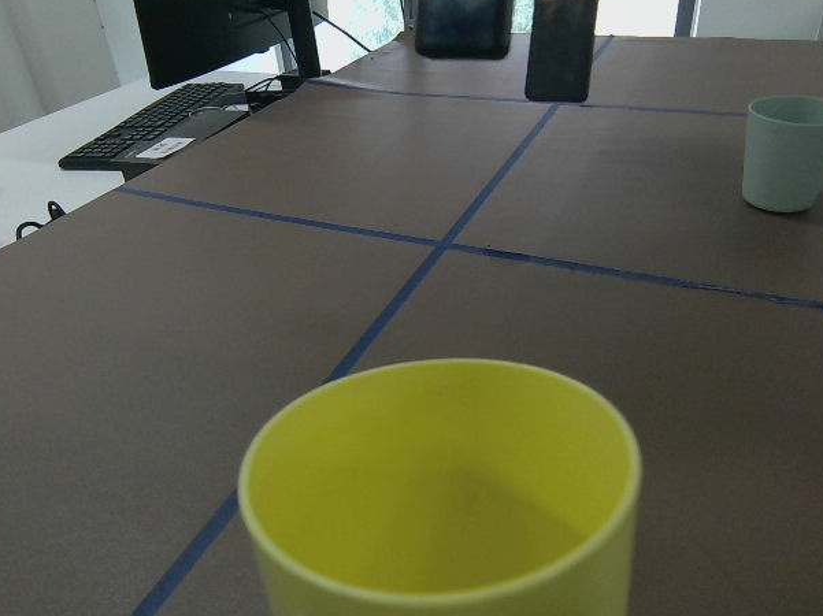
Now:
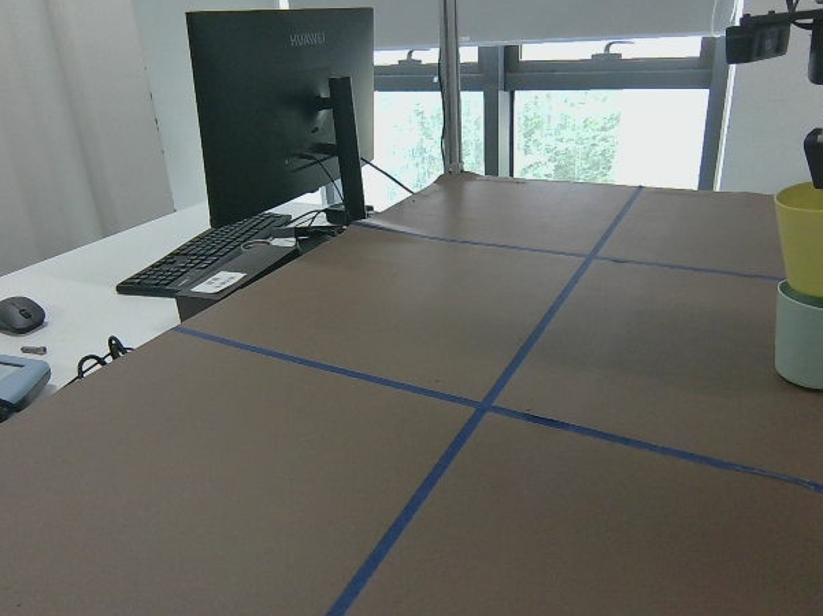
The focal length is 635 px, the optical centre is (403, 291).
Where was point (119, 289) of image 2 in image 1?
[62, 164]
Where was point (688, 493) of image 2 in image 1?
[648, 311]
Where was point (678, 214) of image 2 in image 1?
[650, 59]
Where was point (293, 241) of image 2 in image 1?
[246, 107]
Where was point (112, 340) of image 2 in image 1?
[52, 205]
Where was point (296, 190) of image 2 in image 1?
[243, 49]
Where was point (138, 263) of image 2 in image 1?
[82, 138]
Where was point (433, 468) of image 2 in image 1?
[389, 303]
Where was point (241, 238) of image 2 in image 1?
[191, 108]
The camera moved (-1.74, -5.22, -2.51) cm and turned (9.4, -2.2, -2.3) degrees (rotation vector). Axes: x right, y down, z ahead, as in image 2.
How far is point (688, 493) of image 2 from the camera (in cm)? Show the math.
Match in image 1: (648, 311)
Lens distortion: small
With the camera's turn undone = (648, 311) rotated by (-9.4, 2.2, 2.3) degrees = (679, 429)
Disparity in y = 429 − 493 = -64 px
Pixels from centre = 429 − 291 = 138 px
Depth = (focal length × move down − pixels from centre × move ahead) / disparity = (635 × (-5.22) − 138 × (-2.51)) / (-64) = (-3314.7 − (-346.38)) / (-64) = -2968.32 / (-64) = 46.4 cm
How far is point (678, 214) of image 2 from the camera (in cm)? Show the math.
Match in image 1: (650, 59)
Lens distortion: small
With the camera's turn undone = (650, 59) rotated by (-9.4, 2.2, 2.3) degrees = (674, 179)
Disparity in y = 179 − 214 = -35 px
Pixels from centre = 179 − 291 = -112 px
Depth = (focal length × move down − pixels from centre × move ahead) / disparity = (635 × (-5.22) − (-112) × (-2.51)) / (-35) = (-3314.7 − 281.12) / (-35) = -3595.82 / (-35) = 102.7 cm
